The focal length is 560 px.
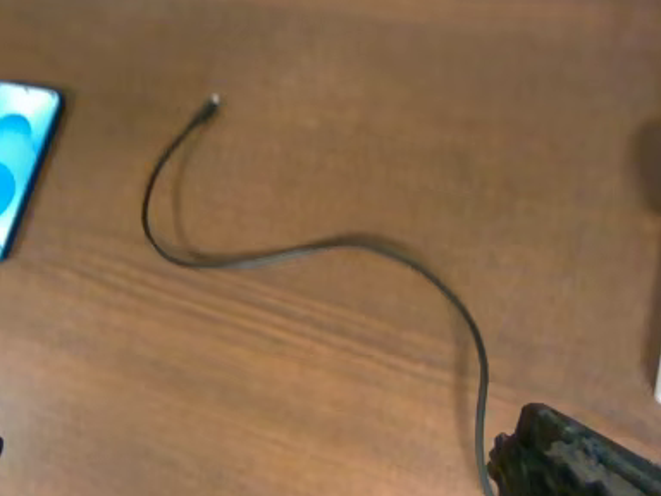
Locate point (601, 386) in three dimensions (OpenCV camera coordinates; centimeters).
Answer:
(17.2, 8.9, 39.1)

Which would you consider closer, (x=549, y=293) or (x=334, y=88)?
(x=549, y=293)

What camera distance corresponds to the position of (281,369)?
0.406 m

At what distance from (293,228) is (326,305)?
0.210ft

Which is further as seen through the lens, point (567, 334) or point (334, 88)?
point (334, 88)

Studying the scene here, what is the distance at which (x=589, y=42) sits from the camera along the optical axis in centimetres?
44.7

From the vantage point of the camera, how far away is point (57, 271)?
43.4cm

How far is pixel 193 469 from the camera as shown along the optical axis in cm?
39.4

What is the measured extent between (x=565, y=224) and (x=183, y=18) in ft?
1.169

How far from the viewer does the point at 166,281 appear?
16.77 inches

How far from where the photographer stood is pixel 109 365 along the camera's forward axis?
1.357 ft

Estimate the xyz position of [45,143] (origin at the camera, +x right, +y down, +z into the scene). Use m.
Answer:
(-0.249, -0.091, 0.457)

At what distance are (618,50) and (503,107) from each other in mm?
94

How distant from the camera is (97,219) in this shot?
1.451 ft

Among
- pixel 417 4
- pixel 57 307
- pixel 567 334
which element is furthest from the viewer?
pixel 417 4

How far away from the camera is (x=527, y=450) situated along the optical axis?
0.319ft

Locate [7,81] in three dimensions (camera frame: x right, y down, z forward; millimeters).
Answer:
(-302, -156, 481)

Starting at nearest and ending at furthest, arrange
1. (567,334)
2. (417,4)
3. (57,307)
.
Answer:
(567,334) < (57,307) < (417,4)

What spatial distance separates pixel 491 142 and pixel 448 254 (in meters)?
0.092

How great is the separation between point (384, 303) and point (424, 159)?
11.4 cm

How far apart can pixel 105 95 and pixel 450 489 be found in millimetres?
410

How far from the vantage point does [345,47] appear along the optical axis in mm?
462
